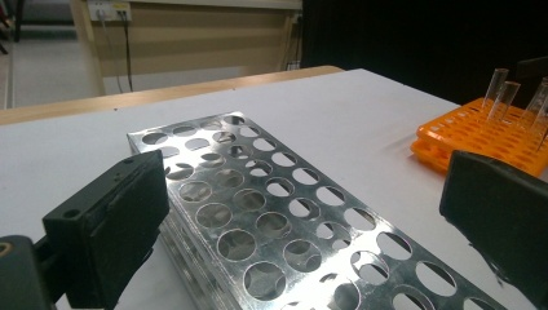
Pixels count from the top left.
Depth estimate for the surface at column 237, row 261, please.
13.0 centimeters
What's the z-distance of the surface at column 362, row 44 from the camera?
141.2 centimeters
what depth is the surface at column 109, row 226 at
6.2 centimeters
Is the surface at column 199, row 173 more in the foreground than the surface at column 383, row 122? Write 1 for yes and 0 for no.
1
